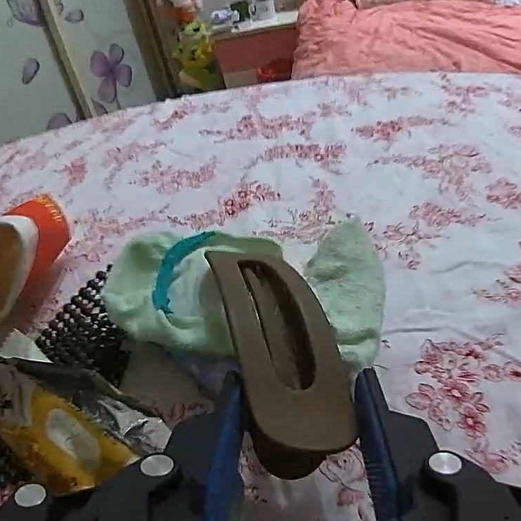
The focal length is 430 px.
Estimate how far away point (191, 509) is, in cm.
6.7
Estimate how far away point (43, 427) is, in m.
0.130
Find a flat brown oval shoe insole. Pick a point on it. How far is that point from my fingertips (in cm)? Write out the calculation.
Where the fingertips would meet: pixel (307, 395), depth ≈ 12.9 cm
Flat brown oval shoe insole: pixel (282, 340), depth ≈ 13.2 cm
Forward = object depth − fingertip depth = 13.2 − 12.9 = 0.3 cm
Right of the fingertips ≈ -0.8 cm
Down from the fingertips ≈ -1.7 cm
Straight-line distance = √(forward² + right² + down²) = √(0.3² + (-0.8)² + (-1.7)²) = 1.9 cm
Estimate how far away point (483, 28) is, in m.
1.280
